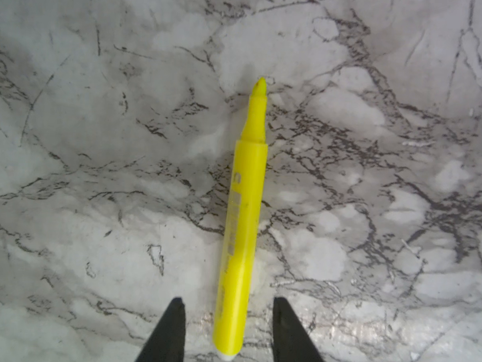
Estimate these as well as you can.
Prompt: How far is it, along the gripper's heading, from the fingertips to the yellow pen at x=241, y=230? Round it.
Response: 0.03 metres

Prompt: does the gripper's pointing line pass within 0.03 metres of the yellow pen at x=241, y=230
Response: yes

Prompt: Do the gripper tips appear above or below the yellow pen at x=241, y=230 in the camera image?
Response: below

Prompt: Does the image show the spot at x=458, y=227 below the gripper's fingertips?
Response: no

